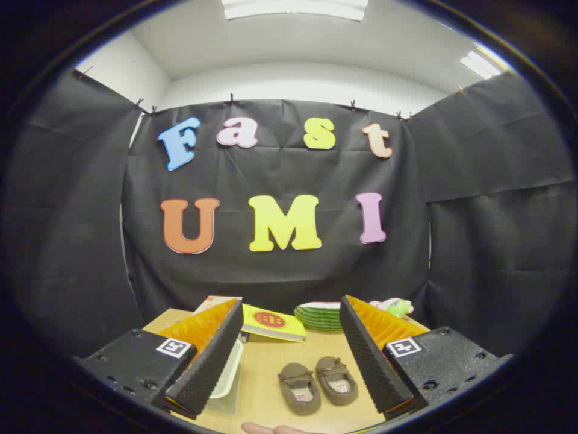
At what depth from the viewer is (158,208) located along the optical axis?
968 millimetres

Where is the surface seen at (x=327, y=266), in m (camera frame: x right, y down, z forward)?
(0.201, 0.291, 0.980)

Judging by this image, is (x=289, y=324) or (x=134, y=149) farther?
(x=134, y=149)

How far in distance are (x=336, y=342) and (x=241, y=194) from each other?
91.1 cm

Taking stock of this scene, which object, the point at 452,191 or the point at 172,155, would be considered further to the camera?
the point at 172,155

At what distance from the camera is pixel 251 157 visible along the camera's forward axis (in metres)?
1.046

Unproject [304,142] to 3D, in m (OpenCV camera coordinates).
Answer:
(0.088, -0.499, 1.076)

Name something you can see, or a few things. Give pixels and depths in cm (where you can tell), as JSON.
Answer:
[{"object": "green striped plate", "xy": [318, 317], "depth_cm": 67.1}, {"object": "yellow book", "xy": [274, 322], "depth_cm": 66.4}, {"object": "storage box", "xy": [228, 376]}, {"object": "counter", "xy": [267, 361], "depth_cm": 47.8}]

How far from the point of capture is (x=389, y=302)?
2.233ft

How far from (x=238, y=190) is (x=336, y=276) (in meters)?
0.740

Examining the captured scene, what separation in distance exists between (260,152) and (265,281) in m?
0.800

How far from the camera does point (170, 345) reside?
0.061 meters

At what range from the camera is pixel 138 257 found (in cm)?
89.1

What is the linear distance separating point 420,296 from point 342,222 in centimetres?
80.8

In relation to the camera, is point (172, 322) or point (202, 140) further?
point (202, 140)

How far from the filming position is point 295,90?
45.59 inches

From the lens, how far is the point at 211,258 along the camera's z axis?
3.111ft

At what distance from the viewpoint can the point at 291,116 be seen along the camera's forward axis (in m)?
1.101
